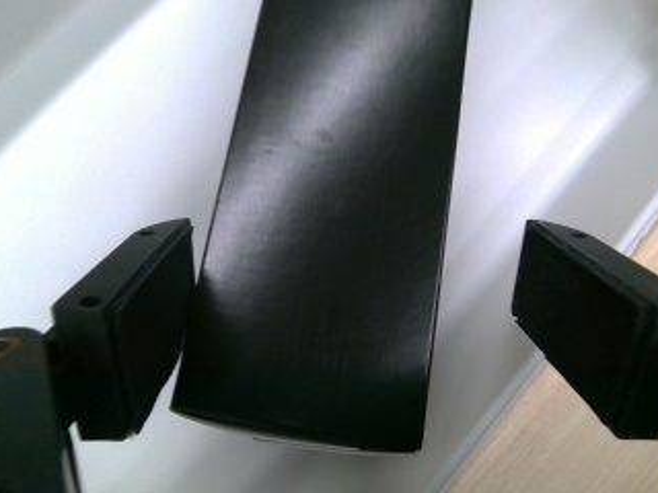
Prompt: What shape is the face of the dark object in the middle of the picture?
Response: It is a long rectangle.

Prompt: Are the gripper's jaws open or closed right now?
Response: The gripper is open, with its jaws spread wide apart.

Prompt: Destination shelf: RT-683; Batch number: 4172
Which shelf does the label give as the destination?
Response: RT-683

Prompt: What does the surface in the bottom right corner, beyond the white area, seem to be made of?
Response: It looks like light-coloured wood or a wood-effect material.

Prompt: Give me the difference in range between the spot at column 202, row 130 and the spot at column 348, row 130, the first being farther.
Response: 2.3 inches

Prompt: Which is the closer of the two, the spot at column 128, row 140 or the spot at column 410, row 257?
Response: the spot at column 410, row 257

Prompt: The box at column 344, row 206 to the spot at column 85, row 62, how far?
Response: 5.1 inches

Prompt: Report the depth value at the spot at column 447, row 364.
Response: 5.4 inches

